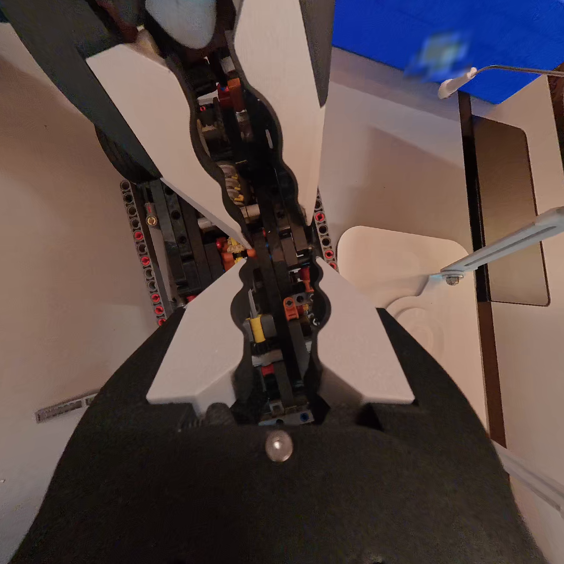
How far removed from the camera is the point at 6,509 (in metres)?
0.157

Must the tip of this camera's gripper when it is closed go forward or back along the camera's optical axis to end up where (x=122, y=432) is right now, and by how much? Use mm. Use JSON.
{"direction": "back", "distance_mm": 98}

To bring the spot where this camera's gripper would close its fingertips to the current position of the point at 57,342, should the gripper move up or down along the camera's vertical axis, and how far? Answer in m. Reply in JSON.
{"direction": "down", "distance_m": 0.061}

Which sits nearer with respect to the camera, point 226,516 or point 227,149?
point 226,516

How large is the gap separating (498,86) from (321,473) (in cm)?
48.0

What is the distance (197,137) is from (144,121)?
2.3 cm

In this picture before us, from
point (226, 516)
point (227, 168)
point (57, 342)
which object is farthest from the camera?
point (57, 342)

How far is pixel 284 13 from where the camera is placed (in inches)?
3.06

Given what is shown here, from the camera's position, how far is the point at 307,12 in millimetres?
79

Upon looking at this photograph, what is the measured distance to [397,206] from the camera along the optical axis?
0.270 meters

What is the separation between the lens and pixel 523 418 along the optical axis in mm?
260

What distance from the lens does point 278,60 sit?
0.086 metres

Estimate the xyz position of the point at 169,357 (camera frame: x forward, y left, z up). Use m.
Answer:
(0.073, 0.035, -0.023)

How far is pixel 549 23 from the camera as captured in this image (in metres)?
0.238

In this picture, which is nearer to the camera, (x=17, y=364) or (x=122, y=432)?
(x=122, y=432)

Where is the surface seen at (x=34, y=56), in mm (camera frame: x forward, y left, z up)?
(75, 78, 71)

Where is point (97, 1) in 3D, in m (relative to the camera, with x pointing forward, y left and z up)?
(0.076, 0.059, 0.090)

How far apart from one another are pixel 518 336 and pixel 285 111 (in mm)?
356

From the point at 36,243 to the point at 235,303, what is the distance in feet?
0.656

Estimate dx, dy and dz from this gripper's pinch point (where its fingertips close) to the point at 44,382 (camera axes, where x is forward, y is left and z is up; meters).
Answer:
(0.020, 0.174, -0.089)

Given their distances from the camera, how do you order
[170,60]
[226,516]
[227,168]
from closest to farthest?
[226,516], [170,60], [227,168]

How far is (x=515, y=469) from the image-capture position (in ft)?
0.462

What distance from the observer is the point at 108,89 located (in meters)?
0.083

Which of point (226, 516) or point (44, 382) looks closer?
point (226, 516)

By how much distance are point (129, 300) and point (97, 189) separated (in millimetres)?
100

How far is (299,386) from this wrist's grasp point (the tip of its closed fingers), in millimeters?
84

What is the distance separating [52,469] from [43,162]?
236 mm
